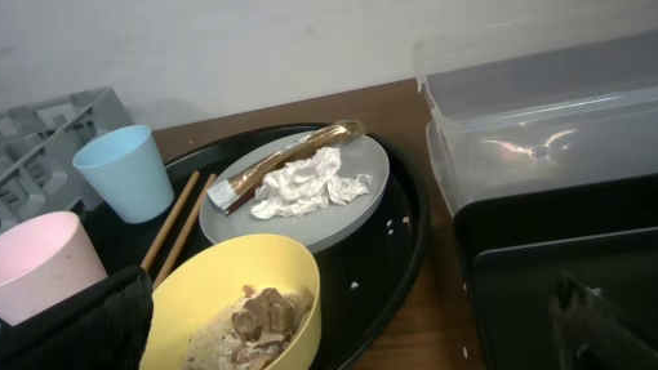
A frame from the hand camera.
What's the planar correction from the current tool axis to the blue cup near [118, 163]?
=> 225 mm to the left / 119 mm down
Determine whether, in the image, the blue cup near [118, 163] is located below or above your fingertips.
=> Above
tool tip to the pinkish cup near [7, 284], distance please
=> About 285 mm
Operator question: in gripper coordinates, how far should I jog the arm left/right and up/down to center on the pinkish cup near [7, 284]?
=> 220 mm to the left / 126 mm down
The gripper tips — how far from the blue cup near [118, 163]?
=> About 380 mm
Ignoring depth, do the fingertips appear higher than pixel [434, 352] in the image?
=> Yes
